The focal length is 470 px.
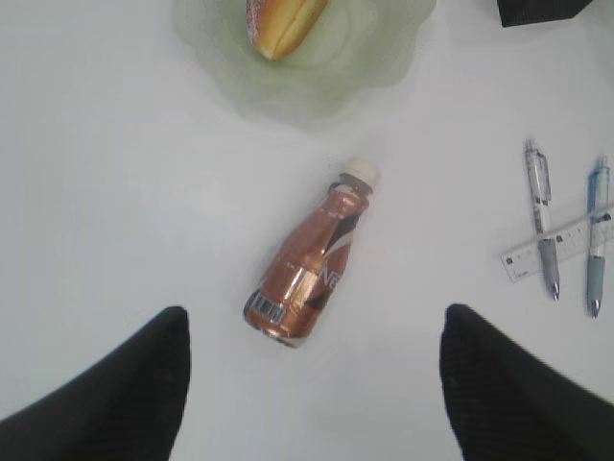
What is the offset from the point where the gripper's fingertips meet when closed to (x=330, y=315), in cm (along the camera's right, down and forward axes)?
(1.8, 5.7, 29.6)

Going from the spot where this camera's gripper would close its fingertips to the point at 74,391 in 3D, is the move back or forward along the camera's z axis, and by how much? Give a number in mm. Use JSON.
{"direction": "back", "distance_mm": 40}

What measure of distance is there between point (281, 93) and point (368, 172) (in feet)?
0.382

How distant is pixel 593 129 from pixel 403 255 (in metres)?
0.215

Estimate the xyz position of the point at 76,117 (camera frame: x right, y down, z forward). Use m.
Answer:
(-0.209, -0.088, 0.429)

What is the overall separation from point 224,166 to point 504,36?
11.42 inches

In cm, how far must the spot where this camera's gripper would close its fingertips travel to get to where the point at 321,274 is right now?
24.6

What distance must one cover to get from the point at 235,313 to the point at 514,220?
265 millimetres

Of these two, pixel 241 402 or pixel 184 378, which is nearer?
pixel 184 378

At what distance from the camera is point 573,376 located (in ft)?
1.375

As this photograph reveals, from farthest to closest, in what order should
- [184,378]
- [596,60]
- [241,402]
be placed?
[596,60] → [241,402] → [184,378]

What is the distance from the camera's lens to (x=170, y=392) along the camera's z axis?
10.4 centimetres

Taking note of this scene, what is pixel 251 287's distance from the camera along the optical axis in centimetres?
41.7

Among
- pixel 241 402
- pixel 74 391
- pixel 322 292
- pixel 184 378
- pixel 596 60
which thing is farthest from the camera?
pixel 596 60

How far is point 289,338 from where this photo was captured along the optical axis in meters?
0.362

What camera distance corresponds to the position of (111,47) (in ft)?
1.430

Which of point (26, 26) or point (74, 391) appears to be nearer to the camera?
point (74, 391)

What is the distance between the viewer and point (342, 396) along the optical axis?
0.410m

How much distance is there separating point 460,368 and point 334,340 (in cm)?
31.7

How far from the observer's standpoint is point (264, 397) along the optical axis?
0.409 m

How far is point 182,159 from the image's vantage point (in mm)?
428

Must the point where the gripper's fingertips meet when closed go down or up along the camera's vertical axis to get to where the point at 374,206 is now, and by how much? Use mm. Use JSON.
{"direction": "up", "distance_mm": 39}

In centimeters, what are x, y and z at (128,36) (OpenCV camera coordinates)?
(-16.5, -16.4, 43.8)

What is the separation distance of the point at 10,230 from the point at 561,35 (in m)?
0.535

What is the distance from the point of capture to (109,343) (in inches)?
16.13

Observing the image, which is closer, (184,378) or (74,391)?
(74,391)

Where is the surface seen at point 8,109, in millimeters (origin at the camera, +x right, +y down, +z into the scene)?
(-269, -94, 427)
